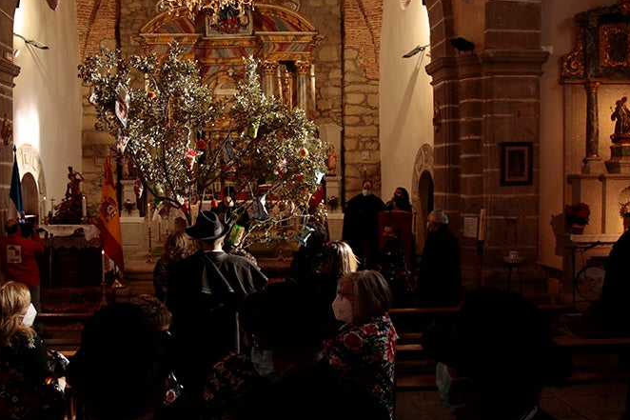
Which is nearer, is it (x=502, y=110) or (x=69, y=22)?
(x=502, y=110)

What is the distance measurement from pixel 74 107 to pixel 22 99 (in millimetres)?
4427

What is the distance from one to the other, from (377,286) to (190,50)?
51.4 feet

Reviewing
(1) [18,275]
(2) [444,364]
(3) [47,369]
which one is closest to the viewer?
(2) [444,364]

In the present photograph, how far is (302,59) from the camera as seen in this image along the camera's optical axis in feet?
58.6

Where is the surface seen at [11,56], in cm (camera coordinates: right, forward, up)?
(-437, 932, 221)

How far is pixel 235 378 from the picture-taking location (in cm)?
244

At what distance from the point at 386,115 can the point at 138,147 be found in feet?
30.8

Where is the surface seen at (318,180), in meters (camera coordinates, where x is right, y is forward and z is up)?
(0.04, 8.61, 0.38)

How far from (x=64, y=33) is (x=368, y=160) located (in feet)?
26.8

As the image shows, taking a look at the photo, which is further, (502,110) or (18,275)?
(502,110)

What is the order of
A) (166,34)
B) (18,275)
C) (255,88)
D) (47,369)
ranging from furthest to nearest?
(166,34) → (255,88) → (18,275) → (47,369)

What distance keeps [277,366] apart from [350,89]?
1624 centimetres

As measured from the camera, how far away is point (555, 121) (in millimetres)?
9582

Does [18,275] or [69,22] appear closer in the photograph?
[18,275]

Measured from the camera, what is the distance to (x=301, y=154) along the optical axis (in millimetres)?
8381

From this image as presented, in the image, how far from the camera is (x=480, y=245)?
9.26m

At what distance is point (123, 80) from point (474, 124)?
15.4 ft

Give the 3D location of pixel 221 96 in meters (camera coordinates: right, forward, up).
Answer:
(-2.50, 17.71, 3.02)

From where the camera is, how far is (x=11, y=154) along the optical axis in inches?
372

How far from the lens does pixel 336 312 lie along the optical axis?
3.77 metres

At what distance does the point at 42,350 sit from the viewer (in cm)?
283

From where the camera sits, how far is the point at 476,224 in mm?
9171
